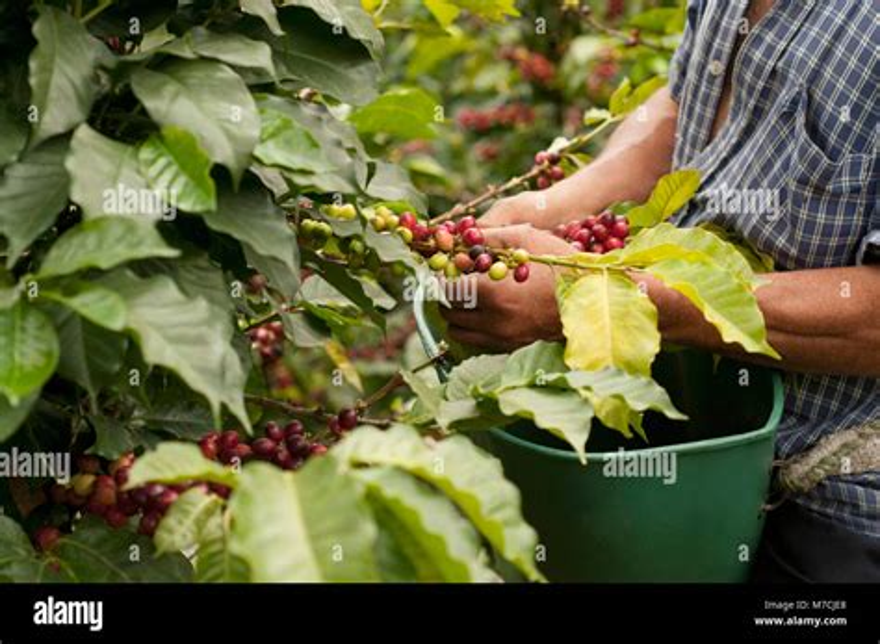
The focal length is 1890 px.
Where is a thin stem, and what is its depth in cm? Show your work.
Pixel: (522, 177)
Edge pixels: (431, 223), (622, 117)
Span in the image = sqrt((622 - 431)^2 + (223 - 117)^2) = 218 px
Real span ≈ 22.4 cm
Distance = focal length * real span / span in the image = 1890 * 22.4 / 218 = 194.2 cm
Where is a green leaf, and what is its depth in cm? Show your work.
Pixel: (455, 483)
Edge pixels: (361, 427), (537, 539)
Span in the image = sqrt((537 - 361)^2 + (539 - 427)^2) = 209 px
Real span ≈ 14.1 cm
Distance = focal length * real span / span in the image = 1890 * 14.1 / 209 = 127.5 cm
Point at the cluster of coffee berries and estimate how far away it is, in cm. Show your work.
Pixel: (112, 496)
Edge pixels: (52, 502), (227, 489)
Span in the image = sqrt((227 - 52)^2 + (502 - 489)^2) = 175 px
Real span ≈ 13.3 cm
Distance = focal length * real span / span in the image = 1890 * 13.3 / 175 = 143.6 cm
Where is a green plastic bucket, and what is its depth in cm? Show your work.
Pixel: (652, 483)
Edge pixels: (522, 502), (771, 457)
Span in the image = sqrt((771 - 522)^2 + (502 - 457)^2) = 253 px
Real span ≈ 20.8 cm
Distance = focal length * real span / span in the image = 1890 * 20.8 / 253 = 155.4 cm
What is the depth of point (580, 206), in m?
1.99
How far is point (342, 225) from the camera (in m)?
1.53
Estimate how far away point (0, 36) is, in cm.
138.5
